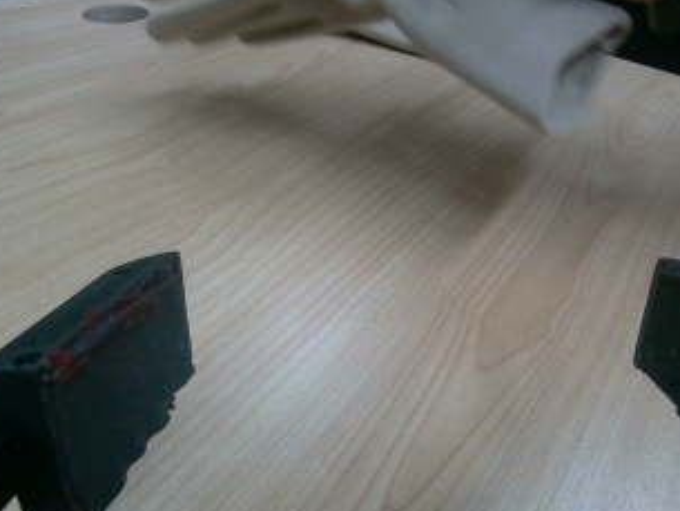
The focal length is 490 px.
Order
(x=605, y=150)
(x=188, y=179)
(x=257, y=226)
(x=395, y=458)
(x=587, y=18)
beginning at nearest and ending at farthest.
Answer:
1. (x=395, y=458)
2. (x=587, y=18)
3. (x=257, y=226)
4. (x=188, y=179)
5. (x=605, y=150)

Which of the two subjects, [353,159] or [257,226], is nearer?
[257,226]

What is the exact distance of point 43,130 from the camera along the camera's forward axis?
0.263 meters

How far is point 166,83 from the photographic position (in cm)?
31.4

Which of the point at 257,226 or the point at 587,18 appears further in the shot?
the point at 257,226

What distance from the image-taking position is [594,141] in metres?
0.289

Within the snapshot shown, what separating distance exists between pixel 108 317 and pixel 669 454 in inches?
6.35

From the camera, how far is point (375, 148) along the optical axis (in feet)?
0.879

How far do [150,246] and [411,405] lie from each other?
0.398 feet

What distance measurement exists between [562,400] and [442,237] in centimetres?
8.6

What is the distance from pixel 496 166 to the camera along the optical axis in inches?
10.25

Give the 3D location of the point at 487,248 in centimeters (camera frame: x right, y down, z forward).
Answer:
(6.5, -0.3, 21.0)

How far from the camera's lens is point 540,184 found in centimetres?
25.0

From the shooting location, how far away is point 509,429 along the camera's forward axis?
14.6 cm

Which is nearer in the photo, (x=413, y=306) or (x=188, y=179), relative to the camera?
(x=413, y=306)

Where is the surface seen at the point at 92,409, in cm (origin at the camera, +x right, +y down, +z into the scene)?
(-3.3, 2.0, 6.6)

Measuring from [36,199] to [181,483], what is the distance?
0.499 feet

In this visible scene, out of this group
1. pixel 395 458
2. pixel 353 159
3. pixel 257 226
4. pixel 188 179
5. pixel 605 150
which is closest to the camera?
pixel 395 458

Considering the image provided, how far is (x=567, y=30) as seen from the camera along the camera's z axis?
172 mm

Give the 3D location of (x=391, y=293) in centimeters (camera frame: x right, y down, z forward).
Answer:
(2.0, 1.5, 18.7)

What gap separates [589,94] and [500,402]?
127mm

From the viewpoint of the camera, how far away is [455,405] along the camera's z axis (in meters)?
0.152

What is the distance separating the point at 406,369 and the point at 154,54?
0.980ft
